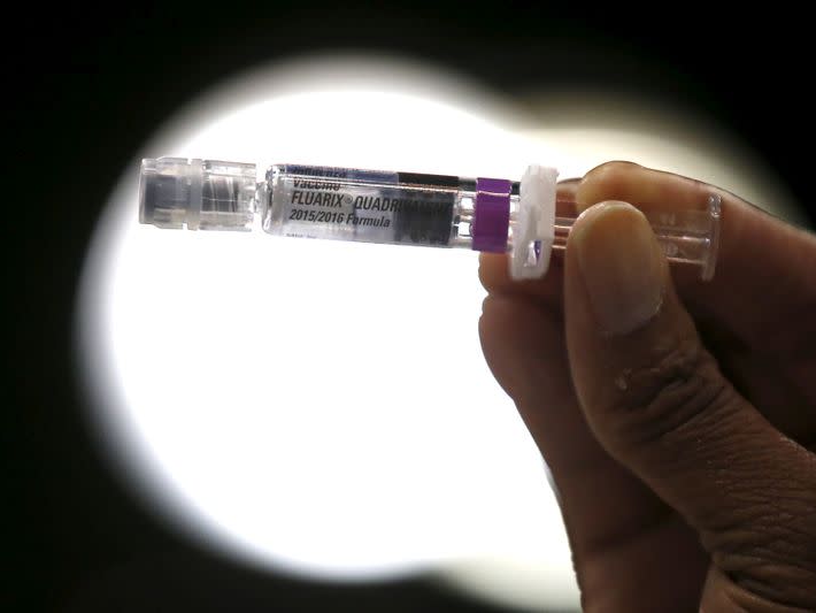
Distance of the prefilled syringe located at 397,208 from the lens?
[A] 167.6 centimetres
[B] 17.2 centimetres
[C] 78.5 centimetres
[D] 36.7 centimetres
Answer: B
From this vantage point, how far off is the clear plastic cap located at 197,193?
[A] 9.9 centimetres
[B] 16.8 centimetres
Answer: B
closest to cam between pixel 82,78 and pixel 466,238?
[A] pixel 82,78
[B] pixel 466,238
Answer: B
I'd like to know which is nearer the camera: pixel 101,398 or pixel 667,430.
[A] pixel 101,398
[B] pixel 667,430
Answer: B
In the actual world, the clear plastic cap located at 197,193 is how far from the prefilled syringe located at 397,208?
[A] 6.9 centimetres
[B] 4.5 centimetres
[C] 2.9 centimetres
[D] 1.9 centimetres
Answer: C
